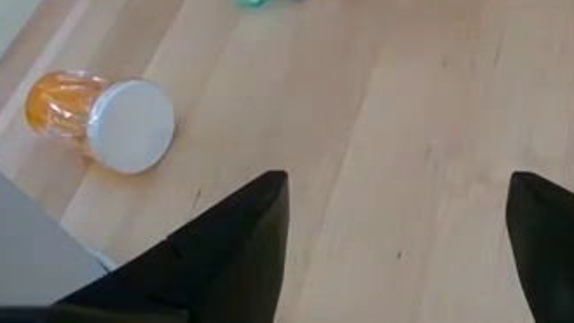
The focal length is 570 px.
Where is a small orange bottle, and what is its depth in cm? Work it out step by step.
Position in the image: (109, 117)
Opposite edges: (38, 80), (168, 144)
Apparent span = sqrt((168 - 38)^2 + (144 - 80)^2) = 145 px
Real span ≈ 7.4 cm
Depth = focal length * real span / apparent span = 570 * 7.4 / 145 = 29.1 cm
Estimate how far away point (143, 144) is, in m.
0.28
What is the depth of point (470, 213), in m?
0.23
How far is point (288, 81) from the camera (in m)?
0.30
